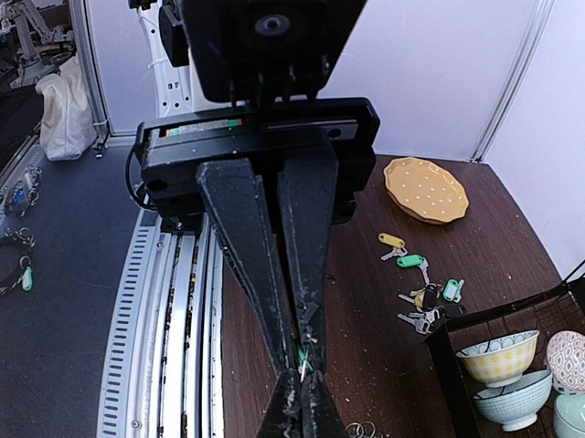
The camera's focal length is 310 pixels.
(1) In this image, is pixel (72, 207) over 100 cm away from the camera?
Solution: no
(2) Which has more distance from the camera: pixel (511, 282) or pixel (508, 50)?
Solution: pixel (508, 50)
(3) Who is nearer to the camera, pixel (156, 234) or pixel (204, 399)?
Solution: pixel (204, 399)
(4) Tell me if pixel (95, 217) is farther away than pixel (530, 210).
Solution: no
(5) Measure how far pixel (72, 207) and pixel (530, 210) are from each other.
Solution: 101.7 cm
